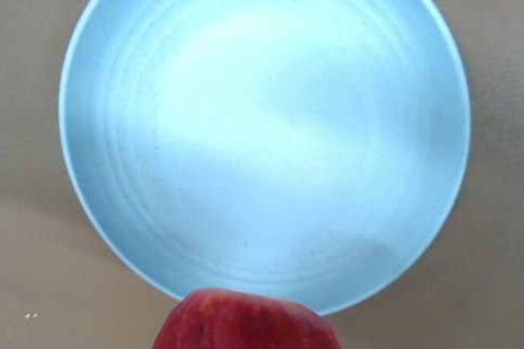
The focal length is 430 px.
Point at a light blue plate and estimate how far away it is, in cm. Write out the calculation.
Location: (265, 120)
Edge pixels: (62, 140), (468, 140)
Size in pixels = 468 - 62 = 406 px
Physical size ~ 19.7 cm
Distance from the camera = focal length * physical size / size in pixels = 430 * 19.7 / 406 = 20.9 cm
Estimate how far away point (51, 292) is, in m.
0.29
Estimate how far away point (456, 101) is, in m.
0.19
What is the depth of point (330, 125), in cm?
22.0
